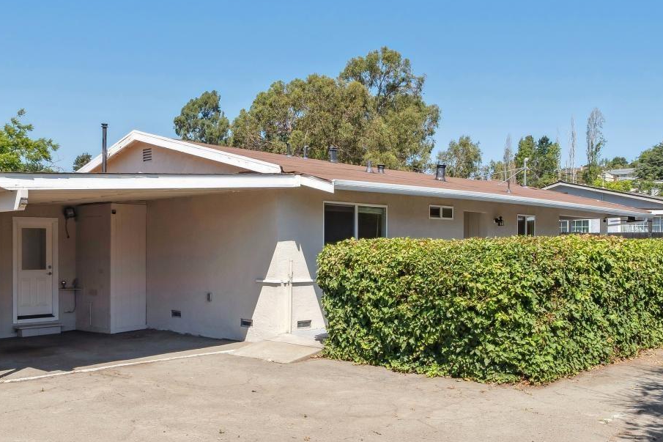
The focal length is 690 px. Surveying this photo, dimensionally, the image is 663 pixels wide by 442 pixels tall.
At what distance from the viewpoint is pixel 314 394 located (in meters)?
8.21

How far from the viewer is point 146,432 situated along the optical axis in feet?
21.6

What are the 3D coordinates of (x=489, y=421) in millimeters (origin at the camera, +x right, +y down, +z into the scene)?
(1580, 2043, 7052)

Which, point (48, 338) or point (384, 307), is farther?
point (48, 338)

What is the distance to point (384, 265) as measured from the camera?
9.72 m

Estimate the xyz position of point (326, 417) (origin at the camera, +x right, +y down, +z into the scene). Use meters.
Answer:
(-0.07, 2.07, 7.18)

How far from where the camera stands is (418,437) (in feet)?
21.2

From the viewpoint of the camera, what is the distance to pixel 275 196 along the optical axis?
11660 millimetres

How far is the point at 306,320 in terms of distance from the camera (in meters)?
12.2

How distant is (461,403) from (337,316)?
10.1 ft

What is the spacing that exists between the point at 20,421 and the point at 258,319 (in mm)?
5432

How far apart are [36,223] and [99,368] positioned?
4.67m

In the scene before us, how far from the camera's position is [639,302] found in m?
10.7

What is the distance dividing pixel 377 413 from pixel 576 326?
11.2 feet

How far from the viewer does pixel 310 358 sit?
10.5 meters

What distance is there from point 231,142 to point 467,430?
1364 inches

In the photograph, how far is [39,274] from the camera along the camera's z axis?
1340 centimetres

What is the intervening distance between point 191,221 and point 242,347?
9.41ft

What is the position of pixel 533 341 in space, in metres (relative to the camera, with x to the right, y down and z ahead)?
(2.49, 1.52, 8.70)
